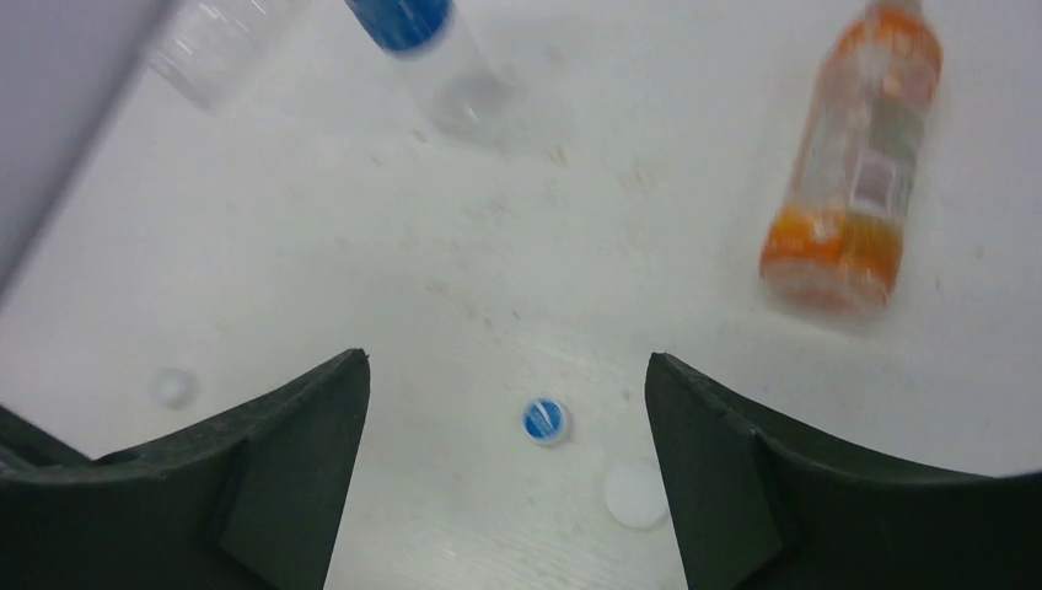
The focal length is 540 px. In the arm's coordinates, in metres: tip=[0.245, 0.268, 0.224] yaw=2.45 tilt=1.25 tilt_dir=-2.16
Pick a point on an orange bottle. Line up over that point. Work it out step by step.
Orange bottle: at (833, 246)
Going straight down, the gripper lands at: (611, 435)
Gap right in the picture ≈ 0.130 m
Gap up in the picture ≈ 0.086 m
Picture right, in the arm's axes = (cos(yaw), sin(yaw)) = (cos(2.45), sin(2.45)) = (-0.770, 0.638)
Picture up, in the arm's axes = (-sin(yaw), cos(yaw)) = (-0.638, -0.770)
Move = gap right × picture right + gap up × picture up = 0.130 × (-0.770, 0.638) + 0.086 × (-0.638, -0.770) = (-0.155, 0.017) m
Target = tip + move = (0.245, 0.268) + (-0.155, 0.017) = (0.090, 0.285) m
Length of the move = √((-0.155)² + 0.017²) = 0.156 m
Already lined up (within 0.02 m)? 0.156 ≥ 0.02, so no
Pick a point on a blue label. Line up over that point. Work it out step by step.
Blue label: at (399, 25)
Going straight down, the gripper lands at: (611, 435)
Gap right in the picture ≈ -0.095 m
Gap up in the picture ≈ 0.237 m
Picture right, in the arm's axes = (cos(yaw), sin(yaw)) = (cos(2.45), sin(2.45)) = (-0.770, 0.638)
Picture up, in the arm's axes = (-sin(yaw), cos(yaw)) = (-0.638, -0.770)
Move = gap right × picture right + gap up × picture up = -0.095 × (-0.770, 0.638) + 0.237 × (-0.638, -0.770) = (-0.078, -0.243) m
Target = tip + move = (0.245, 0.268) + (-0.078, -0.243) = (0.167, 0.025) m
Length of the move = √((-0.078)² + (-0.243)²) = 0.255 m
Already lined up (within 0.02 m)? 0.255 ≥ 0.02, so no
